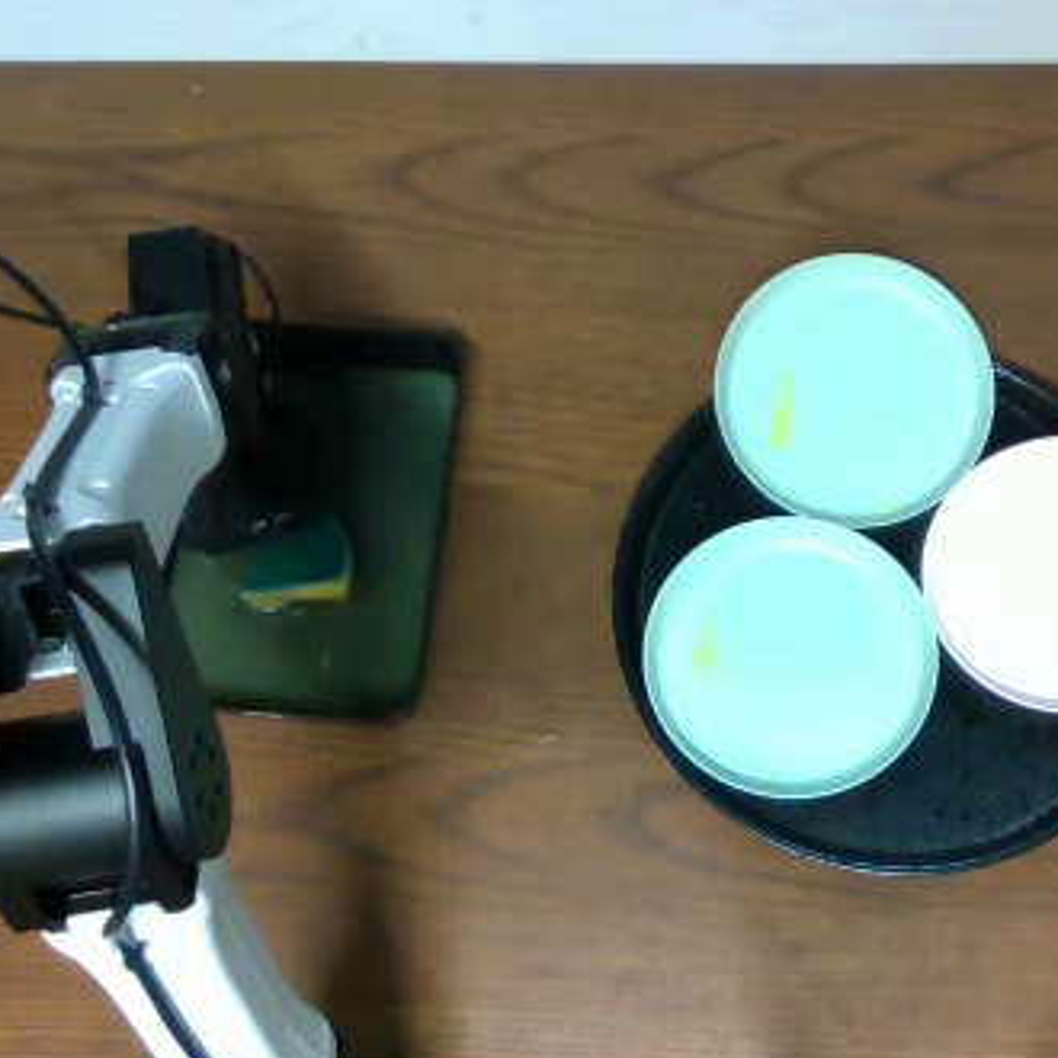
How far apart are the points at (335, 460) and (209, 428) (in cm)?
19.5
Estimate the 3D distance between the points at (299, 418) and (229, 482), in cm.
9.4
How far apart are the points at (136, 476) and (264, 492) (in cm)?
24.6
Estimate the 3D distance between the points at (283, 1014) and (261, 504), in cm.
30.4
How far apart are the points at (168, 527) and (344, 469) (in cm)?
25.8
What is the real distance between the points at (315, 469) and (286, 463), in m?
0.033
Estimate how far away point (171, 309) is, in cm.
75.1
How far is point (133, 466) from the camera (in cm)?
57.9
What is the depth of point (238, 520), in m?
0.857
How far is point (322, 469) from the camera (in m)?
0.862
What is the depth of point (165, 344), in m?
0.672
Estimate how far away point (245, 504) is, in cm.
83.0
